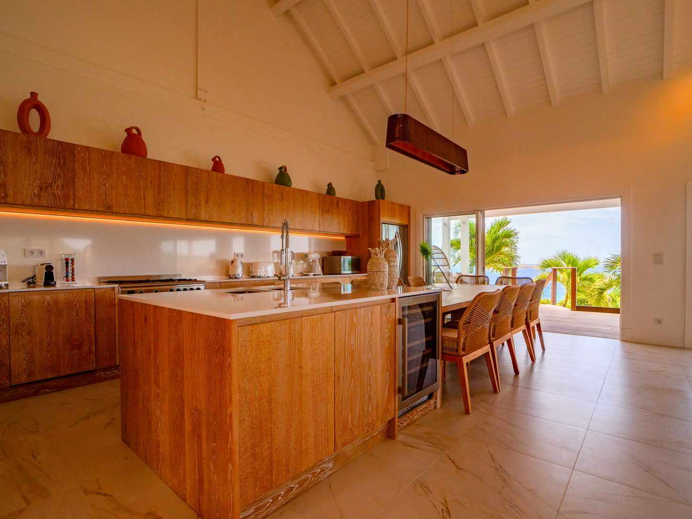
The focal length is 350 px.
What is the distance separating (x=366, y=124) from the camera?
6.79 metres

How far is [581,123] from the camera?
5.23m

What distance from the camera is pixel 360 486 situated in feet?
5.50

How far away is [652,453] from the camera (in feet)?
6.60

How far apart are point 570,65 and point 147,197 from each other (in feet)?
18.6

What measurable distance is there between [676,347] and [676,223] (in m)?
1.56

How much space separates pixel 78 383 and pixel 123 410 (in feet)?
4.63

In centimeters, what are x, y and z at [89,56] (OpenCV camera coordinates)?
(-264, -208, 349)

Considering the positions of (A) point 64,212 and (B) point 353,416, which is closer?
(B) point 353,416

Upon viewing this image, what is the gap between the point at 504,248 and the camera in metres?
8.79

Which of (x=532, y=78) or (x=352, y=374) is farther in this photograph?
(x=532, y=78)

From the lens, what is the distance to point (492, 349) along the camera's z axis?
291 cm

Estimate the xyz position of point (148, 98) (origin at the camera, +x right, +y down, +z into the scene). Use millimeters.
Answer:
(-2272, -1839, 3921)

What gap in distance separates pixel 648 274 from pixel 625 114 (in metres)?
2.17

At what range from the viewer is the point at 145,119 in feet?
12.8

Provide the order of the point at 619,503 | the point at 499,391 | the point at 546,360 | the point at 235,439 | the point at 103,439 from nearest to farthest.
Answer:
the point at 235,439
the point at 619,503
the point at 103,439
the point at 499,391
the point at 546,360

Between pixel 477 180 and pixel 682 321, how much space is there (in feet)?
10.6

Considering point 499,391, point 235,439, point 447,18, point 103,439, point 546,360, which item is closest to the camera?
point 235,439

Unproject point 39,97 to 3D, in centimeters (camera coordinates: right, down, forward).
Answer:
(-288, -151, 317)

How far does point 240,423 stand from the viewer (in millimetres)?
1323

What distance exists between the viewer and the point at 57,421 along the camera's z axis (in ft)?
7.55

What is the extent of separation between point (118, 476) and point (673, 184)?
6.37 meters

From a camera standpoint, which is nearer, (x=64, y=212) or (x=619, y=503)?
(x=619, y=503)
